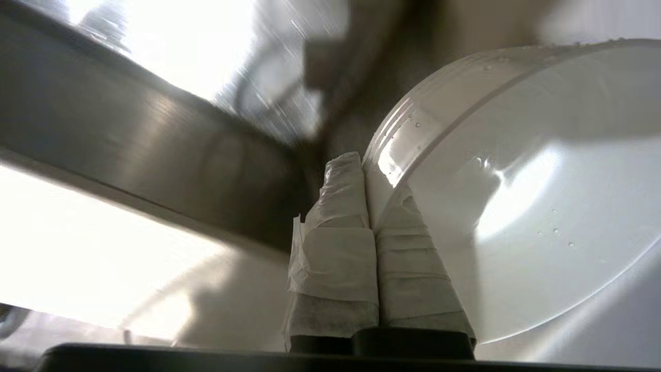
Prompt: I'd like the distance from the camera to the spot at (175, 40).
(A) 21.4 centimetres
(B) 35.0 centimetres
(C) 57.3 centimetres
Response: B

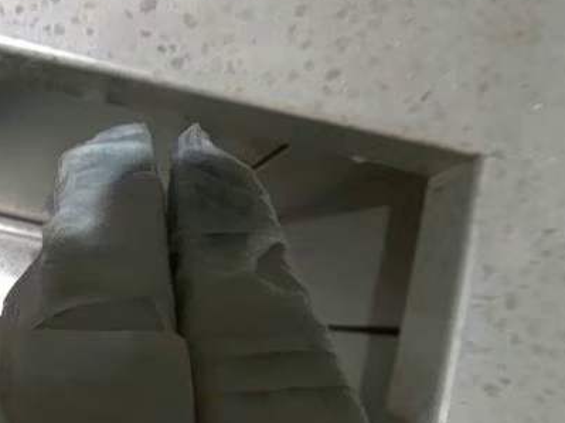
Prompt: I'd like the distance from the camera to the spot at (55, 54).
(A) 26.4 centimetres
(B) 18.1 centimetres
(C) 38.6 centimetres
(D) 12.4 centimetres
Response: A

